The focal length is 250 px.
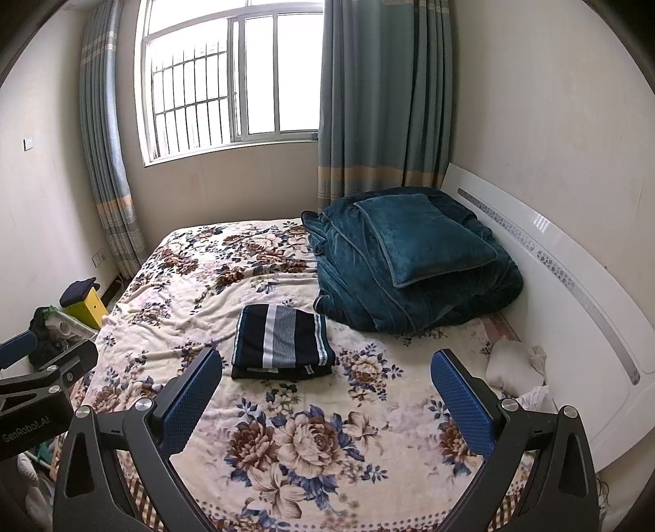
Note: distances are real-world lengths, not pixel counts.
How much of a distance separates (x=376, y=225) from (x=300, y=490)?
3.308ft

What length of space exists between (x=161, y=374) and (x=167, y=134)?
6.009 ft

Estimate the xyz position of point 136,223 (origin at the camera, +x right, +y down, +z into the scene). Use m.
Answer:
(-1.536, -0.470, 1.590)

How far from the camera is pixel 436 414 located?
0.62 m

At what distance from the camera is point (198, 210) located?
1.67 meters

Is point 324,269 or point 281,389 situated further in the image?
point 324,269

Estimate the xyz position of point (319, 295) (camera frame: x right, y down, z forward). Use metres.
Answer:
(-0.024, 0.053, 0.983)

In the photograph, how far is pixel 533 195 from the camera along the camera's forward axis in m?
0.78

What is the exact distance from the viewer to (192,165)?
1.47 m

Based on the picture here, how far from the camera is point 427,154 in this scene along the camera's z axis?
1.43 meters

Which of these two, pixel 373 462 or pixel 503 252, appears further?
pixel 503 252

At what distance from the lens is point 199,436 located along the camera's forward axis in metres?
0.54

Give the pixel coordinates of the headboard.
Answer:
[573,295]

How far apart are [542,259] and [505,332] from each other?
0.35 meters

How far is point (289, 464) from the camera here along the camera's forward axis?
0.52 meters

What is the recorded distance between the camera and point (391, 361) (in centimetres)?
77.9

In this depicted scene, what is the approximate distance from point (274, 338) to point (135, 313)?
725mm

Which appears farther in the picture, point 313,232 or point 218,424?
point 313,232
